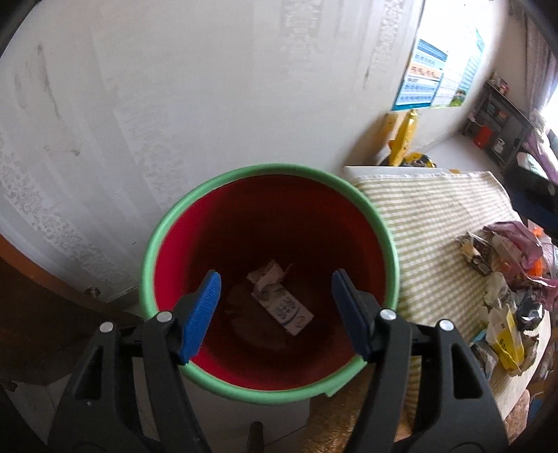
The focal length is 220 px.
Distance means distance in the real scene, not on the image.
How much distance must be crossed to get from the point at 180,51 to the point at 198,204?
0.206 meters

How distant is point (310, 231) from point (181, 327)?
0.245m

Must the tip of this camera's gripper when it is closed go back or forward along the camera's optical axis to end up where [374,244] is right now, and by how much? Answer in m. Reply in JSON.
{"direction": "forward", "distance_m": 0.077}

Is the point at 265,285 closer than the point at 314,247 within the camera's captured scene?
No

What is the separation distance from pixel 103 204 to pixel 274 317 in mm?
364

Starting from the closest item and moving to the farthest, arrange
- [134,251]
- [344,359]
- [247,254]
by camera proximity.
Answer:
[344,359], [247,254], [134,251]

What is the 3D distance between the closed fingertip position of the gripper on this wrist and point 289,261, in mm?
244

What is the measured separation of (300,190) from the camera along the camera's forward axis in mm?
257

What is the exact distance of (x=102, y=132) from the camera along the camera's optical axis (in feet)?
0.671

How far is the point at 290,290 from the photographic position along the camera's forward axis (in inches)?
14.50

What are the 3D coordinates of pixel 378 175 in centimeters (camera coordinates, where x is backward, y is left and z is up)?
(-28.8, -14.9, 6.5)

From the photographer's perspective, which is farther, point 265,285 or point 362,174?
point 265,285

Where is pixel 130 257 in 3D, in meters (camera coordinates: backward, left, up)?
(-0.422, 0.352, -0.092)

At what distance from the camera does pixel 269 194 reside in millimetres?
269

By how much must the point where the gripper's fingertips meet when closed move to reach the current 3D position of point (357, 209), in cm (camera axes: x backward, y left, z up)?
(-9.0, -8.6, 4.5)

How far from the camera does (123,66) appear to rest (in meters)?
0.159

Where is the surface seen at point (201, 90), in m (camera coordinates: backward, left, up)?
(-0.256, 0.109, 0.186)

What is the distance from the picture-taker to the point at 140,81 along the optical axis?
191 mm

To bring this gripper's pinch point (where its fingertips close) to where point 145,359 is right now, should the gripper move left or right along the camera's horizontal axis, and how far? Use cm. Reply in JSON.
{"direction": "left", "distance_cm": 4.2}

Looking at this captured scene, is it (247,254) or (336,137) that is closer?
(247,254)

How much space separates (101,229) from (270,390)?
403 millimetres

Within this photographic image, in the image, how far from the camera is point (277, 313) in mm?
347

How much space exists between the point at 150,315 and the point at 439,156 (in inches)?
67.14

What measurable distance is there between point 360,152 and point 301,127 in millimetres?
324

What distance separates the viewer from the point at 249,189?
0.257 meters

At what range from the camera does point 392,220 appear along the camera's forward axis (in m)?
0.248

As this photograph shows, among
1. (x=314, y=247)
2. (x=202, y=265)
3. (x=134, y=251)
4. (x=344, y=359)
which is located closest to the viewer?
(x=344, y=359)
